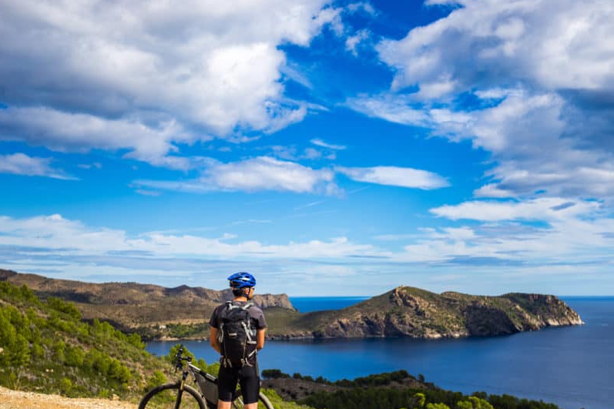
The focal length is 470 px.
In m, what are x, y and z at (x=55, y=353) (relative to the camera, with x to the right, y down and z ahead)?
(-9.04, 5.42, 17.40)

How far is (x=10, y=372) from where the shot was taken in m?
14.9

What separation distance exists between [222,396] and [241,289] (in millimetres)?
1591

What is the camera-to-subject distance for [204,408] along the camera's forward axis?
25.2ft

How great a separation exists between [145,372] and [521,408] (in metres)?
62.0

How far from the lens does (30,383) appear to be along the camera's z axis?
1481 centimetres

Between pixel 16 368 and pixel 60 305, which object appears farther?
pixel 60 305

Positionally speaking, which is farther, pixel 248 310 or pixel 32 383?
pixel 32 383

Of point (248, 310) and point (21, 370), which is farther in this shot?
point (21, 370)

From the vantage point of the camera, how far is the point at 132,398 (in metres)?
14.9

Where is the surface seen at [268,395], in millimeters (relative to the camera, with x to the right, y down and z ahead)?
(-2327, 11726, 28578)

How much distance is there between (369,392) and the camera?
227 feet

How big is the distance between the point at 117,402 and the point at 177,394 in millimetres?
5351

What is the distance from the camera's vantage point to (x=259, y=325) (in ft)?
22.2

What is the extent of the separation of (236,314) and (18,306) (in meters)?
19.1

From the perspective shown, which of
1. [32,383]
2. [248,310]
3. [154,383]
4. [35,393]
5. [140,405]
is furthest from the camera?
[154,383]

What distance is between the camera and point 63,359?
56.6ft

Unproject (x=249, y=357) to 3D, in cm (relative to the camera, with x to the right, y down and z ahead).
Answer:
(-81, 221, 677)

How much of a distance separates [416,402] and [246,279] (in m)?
61.2

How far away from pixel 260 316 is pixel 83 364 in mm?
13398

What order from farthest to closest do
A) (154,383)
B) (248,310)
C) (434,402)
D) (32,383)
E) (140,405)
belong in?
(434,402), (154,383), (32,383), (140,405), (248,310)

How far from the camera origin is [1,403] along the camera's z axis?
10646 millimetres

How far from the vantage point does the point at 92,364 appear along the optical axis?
56.8ft
